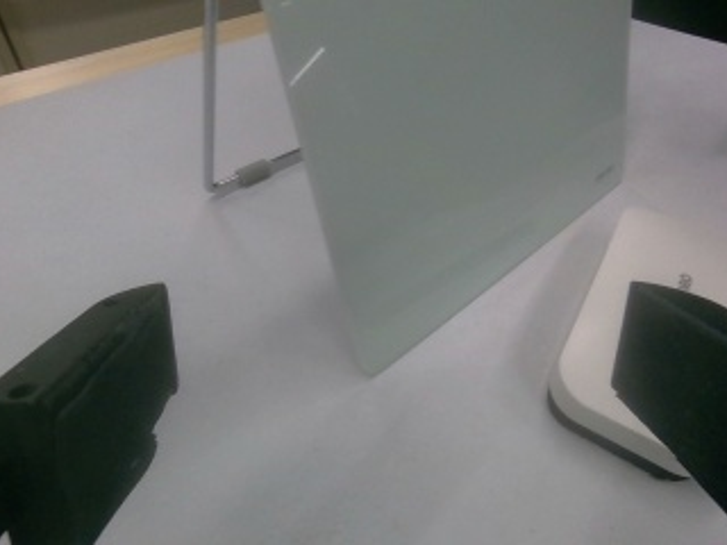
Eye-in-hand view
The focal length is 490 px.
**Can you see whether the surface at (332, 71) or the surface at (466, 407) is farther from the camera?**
The surface at (466, 407).

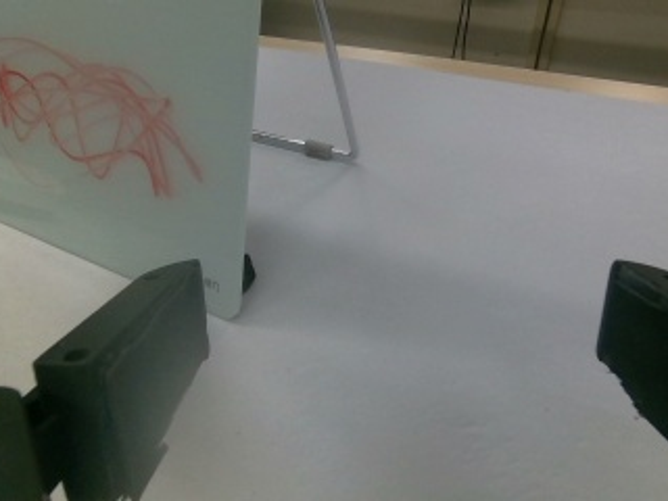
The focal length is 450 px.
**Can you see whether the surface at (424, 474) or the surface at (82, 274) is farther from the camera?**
The surface at (82, 274).

